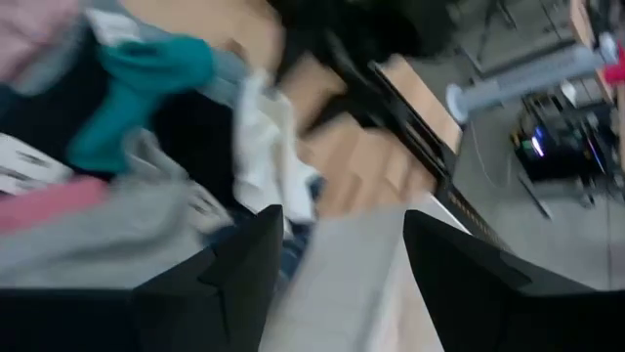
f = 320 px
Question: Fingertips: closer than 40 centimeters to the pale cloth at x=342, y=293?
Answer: yes

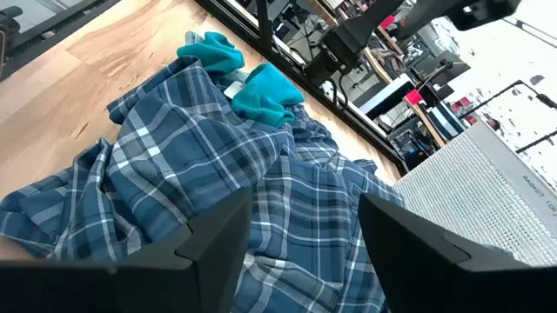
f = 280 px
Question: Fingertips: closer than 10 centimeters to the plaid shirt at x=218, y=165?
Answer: yes

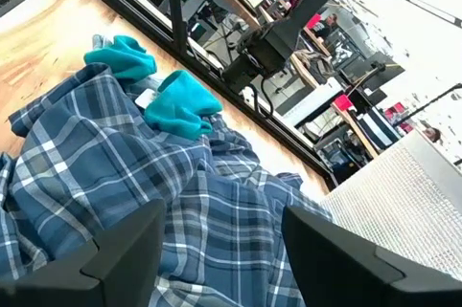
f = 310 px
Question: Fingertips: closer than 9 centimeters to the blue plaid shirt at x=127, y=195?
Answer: yes

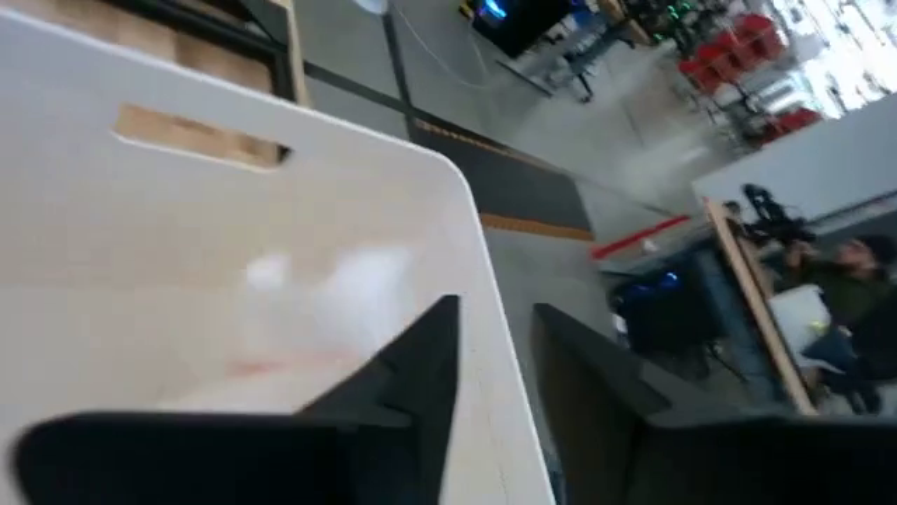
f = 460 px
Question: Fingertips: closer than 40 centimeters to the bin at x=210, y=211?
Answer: yes

